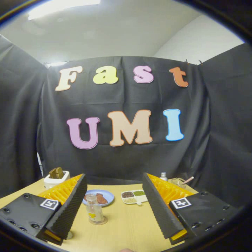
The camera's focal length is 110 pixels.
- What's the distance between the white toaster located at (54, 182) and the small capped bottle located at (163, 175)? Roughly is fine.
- I'd say 57 cm.
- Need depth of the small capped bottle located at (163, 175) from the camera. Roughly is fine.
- The depth is 53 cm.
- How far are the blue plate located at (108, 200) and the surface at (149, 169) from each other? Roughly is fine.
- They're about 47 cm apart.
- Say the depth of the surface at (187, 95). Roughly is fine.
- 92 cm or so.
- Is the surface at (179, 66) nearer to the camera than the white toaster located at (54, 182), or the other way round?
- The white toaster located at (54, 182) is closer to the camera.
